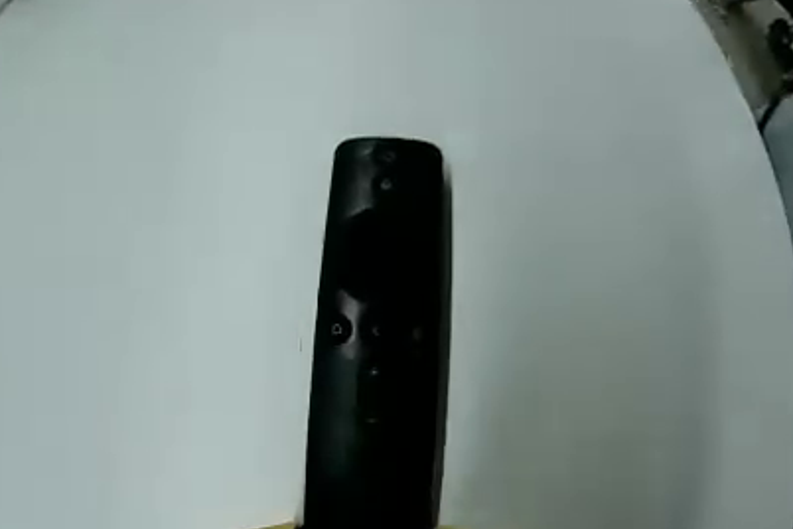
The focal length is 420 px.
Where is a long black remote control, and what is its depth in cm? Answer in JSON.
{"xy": [377, 425], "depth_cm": 10.6}
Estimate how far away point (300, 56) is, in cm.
15.8
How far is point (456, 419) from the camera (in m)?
0.126
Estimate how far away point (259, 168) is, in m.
0.147
